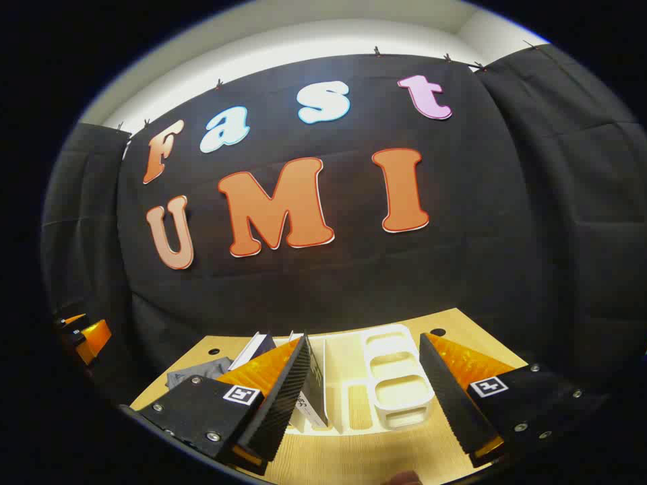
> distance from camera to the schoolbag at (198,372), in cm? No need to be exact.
Approx. 53cm.
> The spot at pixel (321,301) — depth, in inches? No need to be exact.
Approx. 29in.
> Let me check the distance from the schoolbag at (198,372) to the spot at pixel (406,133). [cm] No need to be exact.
Approx. 116cm.
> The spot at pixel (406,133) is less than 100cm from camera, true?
Yep.
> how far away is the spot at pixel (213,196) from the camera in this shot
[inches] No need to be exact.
Approx. 27in.
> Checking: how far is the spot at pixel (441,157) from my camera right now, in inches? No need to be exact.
Approx. 23in.
